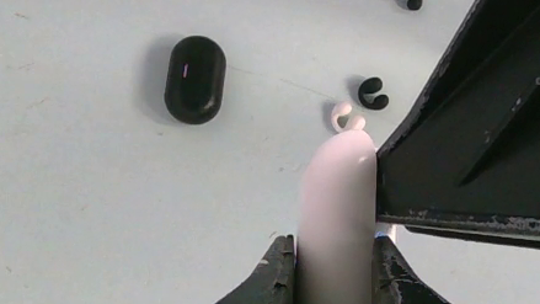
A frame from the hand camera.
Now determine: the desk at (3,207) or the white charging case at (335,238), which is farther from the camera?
the desk

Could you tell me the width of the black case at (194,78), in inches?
1.5 in

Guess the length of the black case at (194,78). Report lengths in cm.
6.5 cm

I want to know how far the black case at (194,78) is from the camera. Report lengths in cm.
37.1 cm

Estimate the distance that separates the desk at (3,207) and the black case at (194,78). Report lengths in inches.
5.9 in

